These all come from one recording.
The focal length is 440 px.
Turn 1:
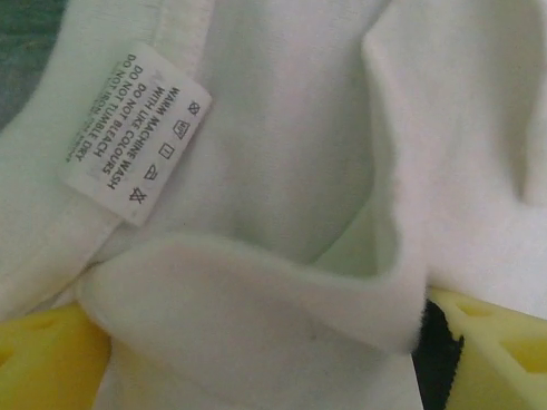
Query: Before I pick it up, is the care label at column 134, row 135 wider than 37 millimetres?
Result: No.
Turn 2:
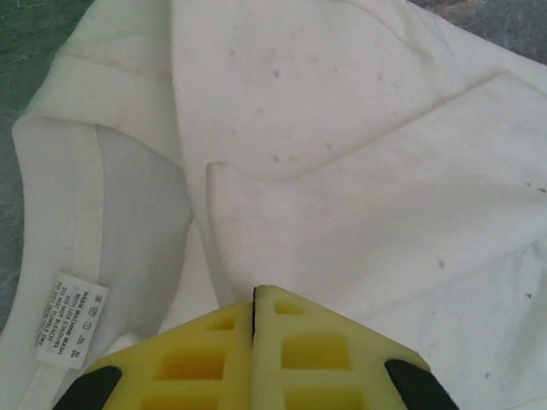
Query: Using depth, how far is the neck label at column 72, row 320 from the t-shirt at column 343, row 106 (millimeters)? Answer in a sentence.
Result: I'd say 134 millimetres.
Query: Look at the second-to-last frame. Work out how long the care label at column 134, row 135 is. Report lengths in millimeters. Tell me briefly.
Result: Around 31 millimetres, longest side.
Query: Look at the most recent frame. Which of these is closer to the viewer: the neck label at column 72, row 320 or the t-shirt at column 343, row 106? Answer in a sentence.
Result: It looks like the neck label is nearer.
